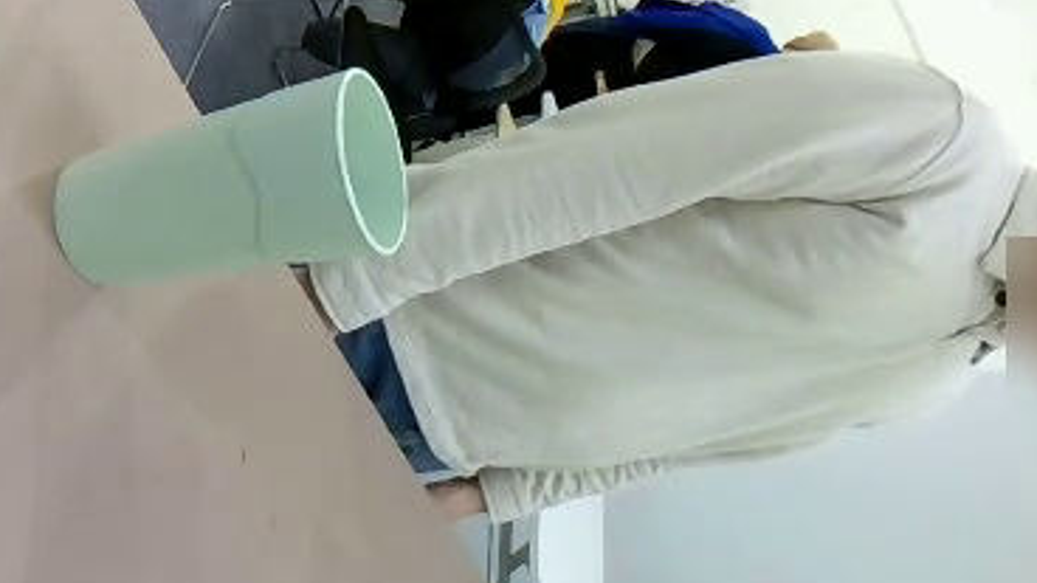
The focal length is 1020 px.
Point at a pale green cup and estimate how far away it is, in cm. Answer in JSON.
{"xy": [286, 176], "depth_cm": 42.5}
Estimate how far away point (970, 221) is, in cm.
78.8
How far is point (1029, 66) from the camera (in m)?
3.596
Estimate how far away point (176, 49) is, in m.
2.116
